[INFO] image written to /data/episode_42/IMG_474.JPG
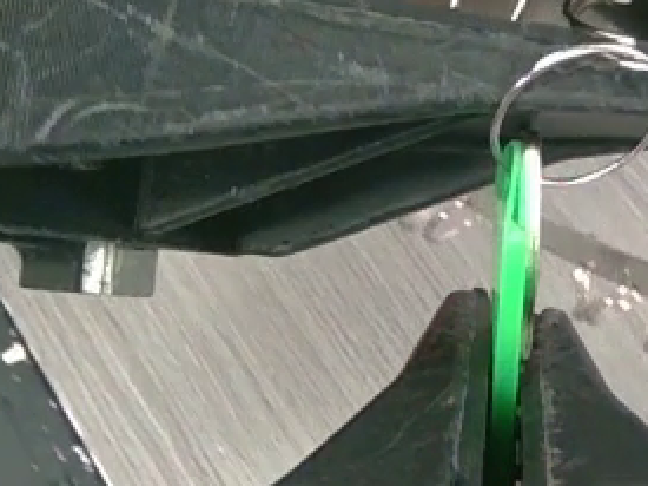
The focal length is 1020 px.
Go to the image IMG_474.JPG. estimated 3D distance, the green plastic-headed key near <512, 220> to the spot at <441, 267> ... 0.370 metres
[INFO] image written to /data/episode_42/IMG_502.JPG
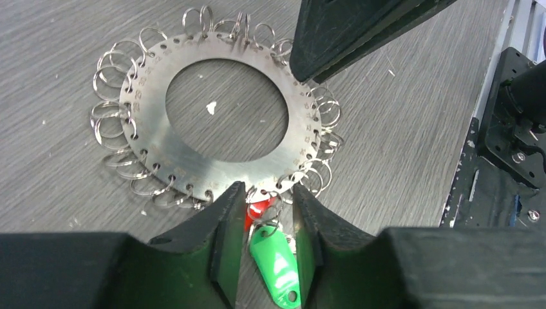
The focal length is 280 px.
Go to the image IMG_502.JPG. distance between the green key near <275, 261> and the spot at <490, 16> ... 0.476 metres
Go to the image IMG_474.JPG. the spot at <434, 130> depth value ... 0.112 metres
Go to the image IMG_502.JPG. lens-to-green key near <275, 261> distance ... 0.160 metres
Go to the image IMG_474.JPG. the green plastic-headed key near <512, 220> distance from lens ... 0.109 metres
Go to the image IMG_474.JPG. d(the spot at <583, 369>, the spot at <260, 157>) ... 0.045 metres
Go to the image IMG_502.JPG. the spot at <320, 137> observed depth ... 0.213 metres
